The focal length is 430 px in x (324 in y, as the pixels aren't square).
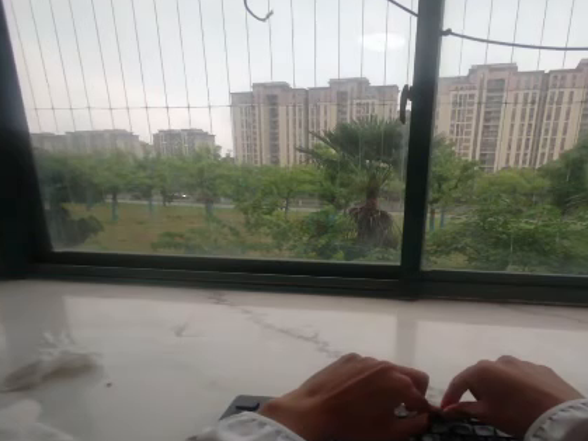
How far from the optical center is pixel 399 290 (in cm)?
88.6

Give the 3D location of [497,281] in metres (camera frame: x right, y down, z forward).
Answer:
(0.418, 0.162, 0.827)

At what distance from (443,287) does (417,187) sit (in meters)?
0.28

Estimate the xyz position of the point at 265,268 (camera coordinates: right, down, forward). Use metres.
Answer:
(-0.057, 0.139, 0.944)

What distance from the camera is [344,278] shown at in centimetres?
91.4

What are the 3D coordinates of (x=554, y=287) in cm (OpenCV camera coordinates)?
(52.6, 17.5, 79.3)

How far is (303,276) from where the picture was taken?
3.069 ft

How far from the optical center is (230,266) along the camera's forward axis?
959 millimetres

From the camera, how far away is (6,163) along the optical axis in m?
1.08

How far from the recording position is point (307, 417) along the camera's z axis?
0.30m

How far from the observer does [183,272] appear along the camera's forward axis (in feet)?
3.27

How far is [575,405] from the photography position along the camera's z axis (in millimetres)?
253

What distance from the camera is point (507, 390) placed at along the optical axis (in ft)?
0.96
